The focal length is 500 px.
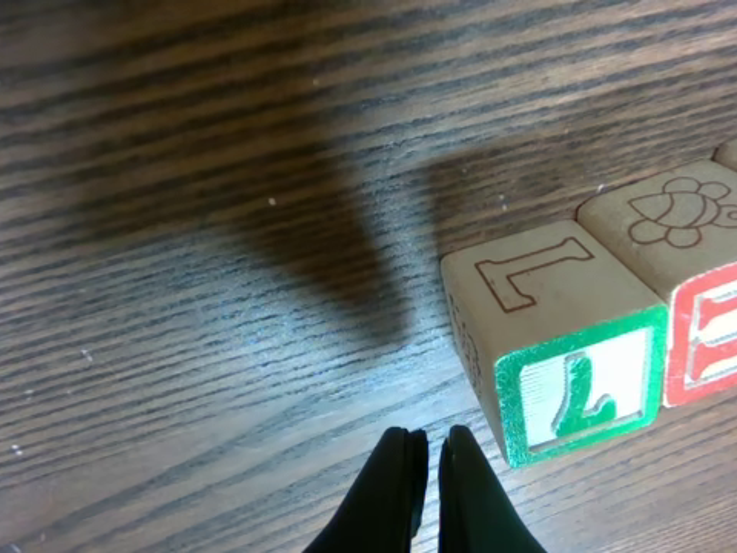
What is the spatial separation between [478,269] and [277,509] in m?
0.09

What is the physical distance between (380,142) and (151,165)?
3.6 cm

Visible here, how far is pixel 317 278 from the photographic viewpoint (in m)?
0.10

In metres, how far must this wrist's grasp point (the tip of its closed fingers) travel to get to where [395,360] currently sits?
0.02

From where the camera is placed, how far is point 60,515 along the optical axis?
120 mm

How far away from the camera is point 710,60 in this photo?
0.275 feet

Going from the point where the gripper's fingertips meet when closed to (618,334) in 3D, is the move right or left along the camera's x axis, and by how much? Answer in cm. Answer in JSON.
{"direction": "right", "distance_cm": 3.1}

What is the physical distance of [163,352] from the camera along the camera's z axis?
10.0 cm

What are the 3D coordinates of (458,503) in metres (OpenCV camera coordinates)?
(0.012, 0.029, 0.064)

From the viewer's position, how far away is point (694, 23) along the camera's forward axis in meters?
0.08

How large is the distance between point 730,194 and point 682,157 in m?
0.01

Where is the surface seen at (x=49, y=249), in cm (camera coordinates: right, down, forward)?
(-5.2, -0.4, 8.6)

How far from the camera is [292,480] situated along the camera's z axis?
12.6 centimetres

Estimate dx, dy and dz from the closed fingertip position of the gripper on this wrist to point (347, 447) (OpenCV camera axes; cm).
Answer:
(-1.3, 0.8, 2.9)

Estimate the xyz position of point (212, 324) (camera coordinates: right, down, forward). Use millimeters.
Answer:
(-30, 9, 99)

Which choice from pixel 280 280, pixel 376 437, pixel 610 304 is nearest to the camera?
pixel 610 304

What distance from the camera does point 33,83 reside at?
0.240 feet

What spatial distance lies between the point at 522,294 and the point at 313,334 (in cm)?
4.3

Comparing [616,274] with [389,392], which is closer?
[616,274]

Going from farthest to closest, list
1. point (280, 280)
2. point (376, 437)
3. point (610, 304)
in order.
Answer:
point (376, 437) > point (280, 280) > point (610, 304)

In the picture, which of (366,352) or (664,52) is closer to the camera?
(664,52)

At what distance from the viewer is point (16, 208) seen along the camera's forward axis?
0.268 ft

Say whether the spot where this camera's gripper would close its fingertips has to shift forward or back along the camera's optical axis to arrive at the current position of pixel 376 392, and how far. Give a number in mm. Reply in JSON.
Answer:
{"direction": "forward", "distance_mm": 20}

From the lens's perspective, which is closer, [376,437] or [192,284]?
[192,284]

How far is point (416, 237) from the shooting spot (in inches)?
3.72

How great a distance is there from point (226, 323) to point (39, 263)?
0.104 ft

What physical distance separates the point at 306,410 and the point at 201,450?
2.5cm
